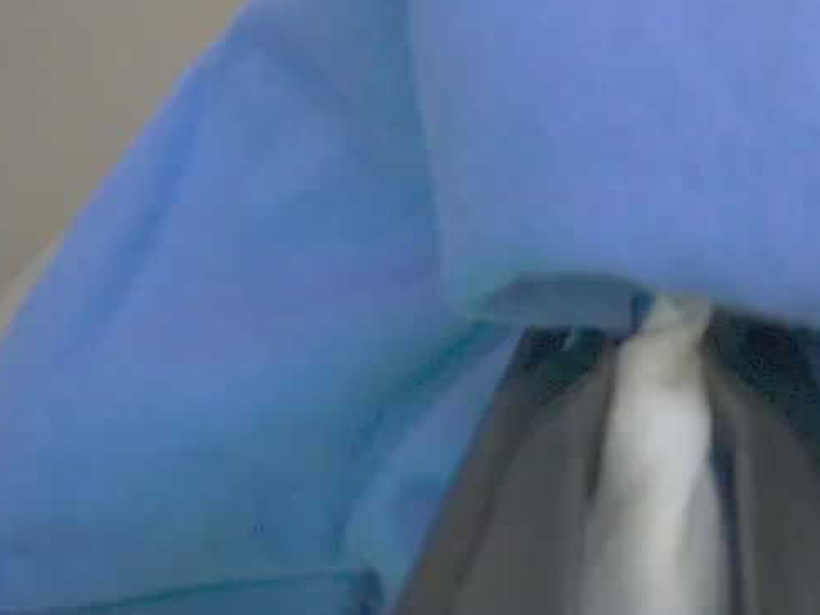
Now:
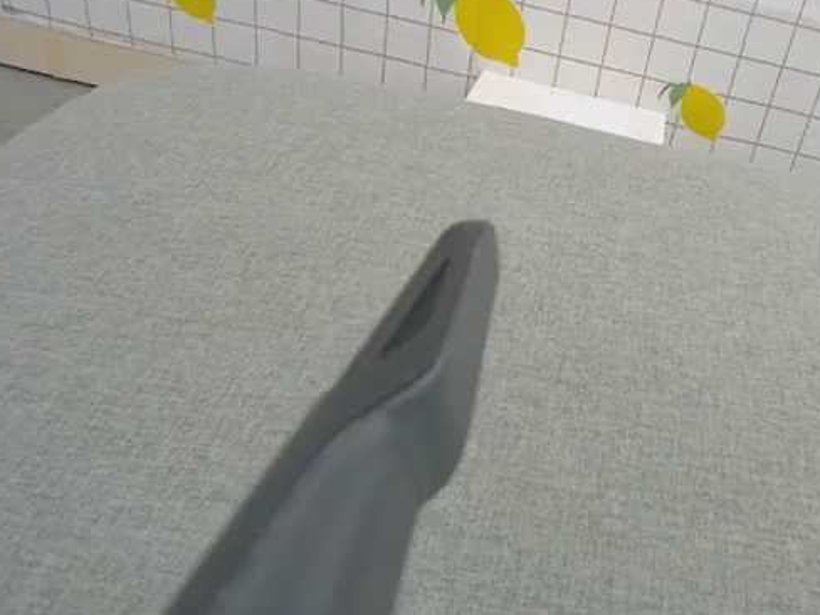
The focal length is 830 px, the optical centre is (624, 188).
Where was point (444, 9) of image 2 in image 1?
out of view
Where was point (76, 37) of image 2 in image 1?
out of view
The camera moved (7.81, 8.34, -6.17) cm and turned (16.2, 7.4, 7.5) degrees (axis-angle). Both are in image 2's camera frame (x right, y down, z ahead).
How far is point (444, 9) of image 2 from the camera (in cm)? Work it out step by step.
Match in image 1: out of view, so can't triangulate
Estimated depth ≈ 92.7 cm
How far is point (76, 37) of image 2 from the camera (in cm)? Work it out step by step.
Match in image 1: out of view, so can't triangulate
Estimated depth ≈ 98.6 cm
